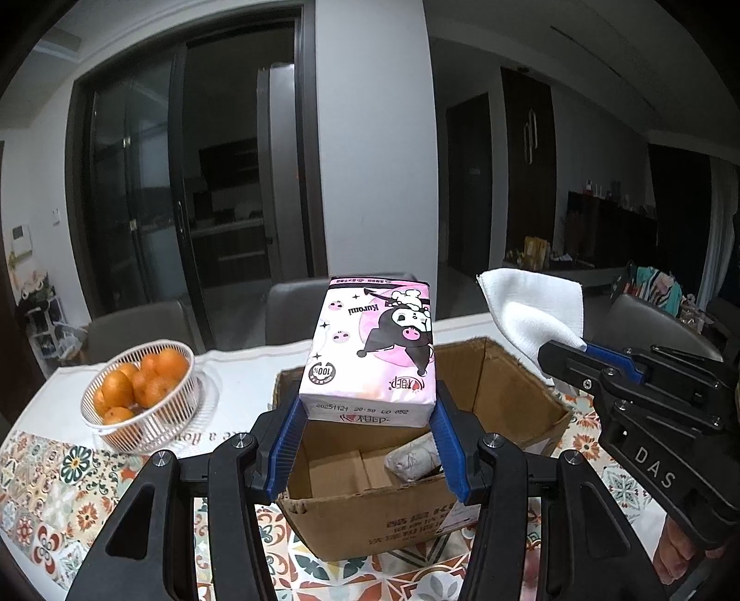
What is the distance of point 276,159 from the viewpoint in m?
1.283

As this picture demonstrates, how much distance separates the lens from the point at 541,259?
6.992 ft

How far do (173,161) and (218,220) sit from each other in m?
2.095

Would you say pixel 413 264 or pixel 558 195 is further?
pixel 558 195

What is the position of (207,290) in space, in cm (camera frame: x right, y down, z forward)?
(-188.3, -29.0, 299.1)

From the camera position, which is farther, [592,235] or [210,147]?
[210,147]

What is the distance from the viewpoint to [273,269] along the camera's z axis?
1.621 meters

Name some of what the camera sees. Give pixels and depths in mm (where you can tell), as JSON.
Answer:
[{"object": "cloth", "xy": [532, 319], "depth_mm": 144}, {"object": "pink tissue pack", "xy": [373, 352], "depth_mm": 108}, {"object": "open cardboard box", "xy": [504, 384], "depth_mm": 275}, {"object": "patterned tablecloth", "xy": [51, 490]}]

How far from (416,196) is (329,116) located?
0.589 metres

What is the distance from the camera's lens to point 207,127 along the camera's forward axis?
240.2cm

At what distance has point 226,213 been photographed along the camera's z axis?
116.74 inches

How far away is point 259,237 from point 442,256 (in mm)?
2300

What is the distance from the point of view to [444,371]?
1.002 ft

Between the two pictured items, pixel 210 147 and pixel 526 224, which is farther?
pixel 210 147

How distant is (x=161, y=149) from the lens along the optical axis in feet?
3.348

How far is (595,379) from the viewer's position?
94 mm

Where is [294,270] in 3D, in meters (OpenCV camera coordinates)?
(-0.393, -0.243, 1.516)

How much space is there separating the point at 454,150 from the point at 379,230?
2440 mm
